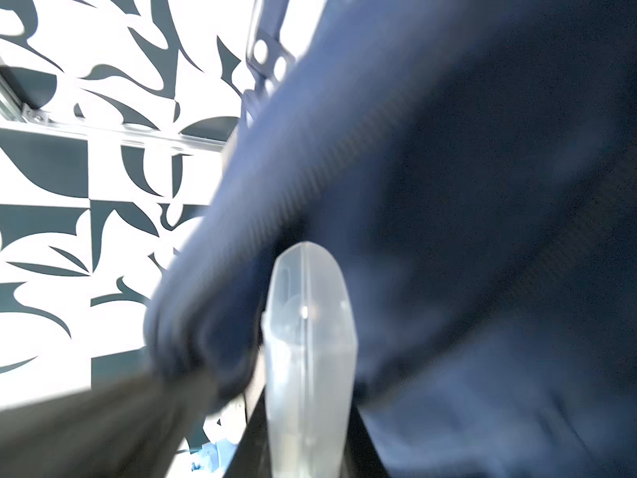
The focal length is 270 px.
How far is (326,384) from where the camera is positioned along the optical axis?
0.063 m

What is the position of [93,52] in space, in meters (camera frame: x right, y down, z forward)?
(-0.378, -0.293, 0.441)

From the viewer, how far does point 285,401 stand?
6.5 cm

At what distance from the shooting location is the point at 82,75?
0.480m

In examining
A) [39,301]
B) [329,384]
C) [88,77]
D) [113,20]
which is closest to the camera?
[329,384]

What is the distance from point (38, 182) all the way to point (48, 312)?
26.3 cm

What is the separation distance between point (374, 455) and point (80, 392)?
0.350ft

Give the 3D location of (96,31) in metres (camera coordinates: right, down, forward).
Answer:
(-0.345, -0.301, 0.407)

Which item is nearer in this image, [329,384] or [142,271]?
[329,384]

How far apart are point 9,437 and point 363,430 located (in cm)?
11.3

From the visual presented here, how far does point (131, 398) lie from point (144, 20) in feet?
1.685

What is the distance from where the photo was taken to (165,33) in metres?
0.423

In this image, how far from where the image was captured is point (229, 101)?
1.934 feet

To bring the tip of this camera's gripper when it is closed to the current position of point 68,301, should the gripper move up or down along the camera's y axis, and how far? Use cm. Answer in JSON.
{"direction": "down", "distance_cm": 7.7}

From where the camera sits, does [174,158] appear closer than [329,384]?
No

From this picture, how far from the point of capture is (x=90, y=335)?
1.940 ft

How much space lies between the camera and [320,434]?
0.065 m

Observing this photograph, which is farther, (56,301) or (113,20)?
(56,301)

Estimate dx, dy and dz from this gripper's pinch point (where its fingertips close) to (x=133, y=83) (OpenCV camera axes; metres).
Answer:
(-0.356, -0.331, 0.415)

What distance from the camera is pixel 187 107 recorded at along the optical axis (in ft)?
1.936

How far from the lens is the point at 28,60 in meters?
0.440

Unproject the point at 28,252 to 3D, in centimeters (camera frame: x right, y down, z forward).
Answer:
(-61.4, 2.6, 55.0)

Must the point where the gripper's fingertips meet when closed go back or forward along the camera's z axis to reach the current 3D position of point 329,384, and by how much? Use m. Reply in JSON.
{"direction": "back", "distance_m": 0.031}

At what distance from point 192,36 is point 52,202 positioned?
468 millimetres

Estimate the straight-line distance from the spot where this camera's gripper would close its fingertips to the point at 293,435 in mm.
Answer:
30

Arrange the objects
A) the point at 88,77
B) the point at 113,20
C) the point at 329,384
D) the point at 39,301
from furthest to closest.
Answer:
the point at 39,301, the point at 88,77, the point at 113,20, the point at 329,384

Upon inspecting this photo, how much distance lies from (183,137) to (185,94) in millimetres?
165
